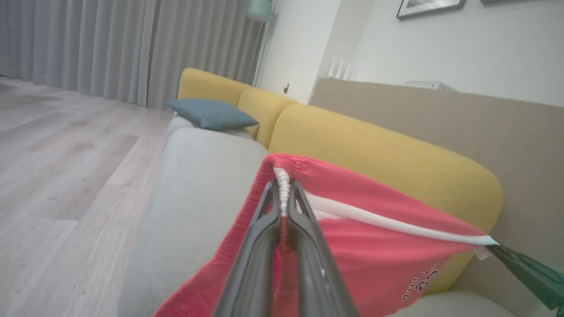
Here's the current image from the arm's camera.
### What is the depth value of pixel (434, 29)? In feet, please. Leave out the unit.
3.8

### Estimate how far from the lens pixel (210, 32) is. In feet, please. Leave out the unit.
9.6

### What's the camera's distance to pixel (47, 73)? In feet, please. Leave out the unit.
8.0

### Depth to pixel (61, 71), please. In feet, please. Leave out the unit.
8.3

